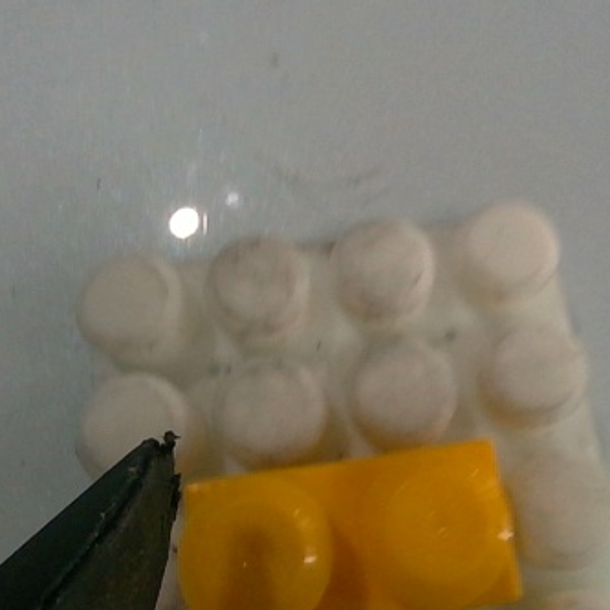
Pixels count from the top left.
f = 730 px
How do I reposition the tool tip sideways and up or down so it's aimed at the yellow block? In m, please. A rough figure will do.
left: 0.01, down: 0.03
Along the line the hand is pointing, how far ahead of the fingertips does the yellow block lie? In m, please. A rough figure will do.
0.01
